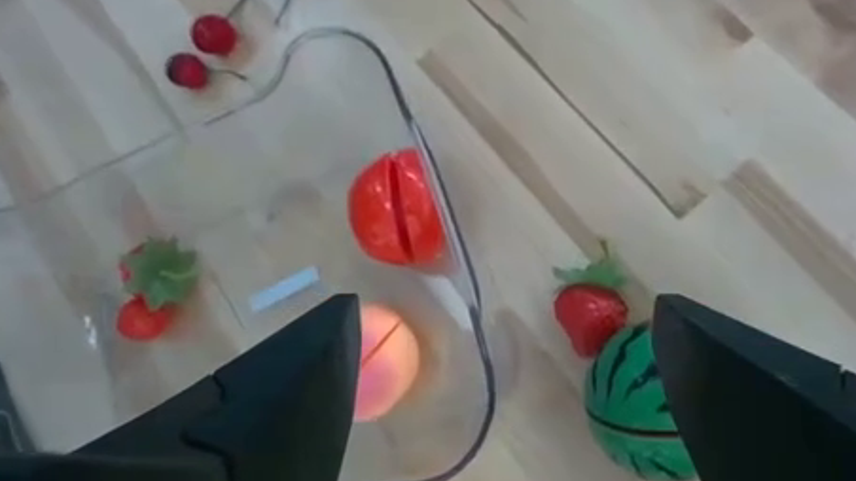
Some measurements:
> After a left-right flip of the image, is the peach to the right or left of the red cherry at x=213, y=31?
left
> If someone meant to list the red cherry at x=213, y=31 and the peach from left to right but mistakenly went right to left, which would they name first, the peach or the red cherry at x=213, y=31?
the peach
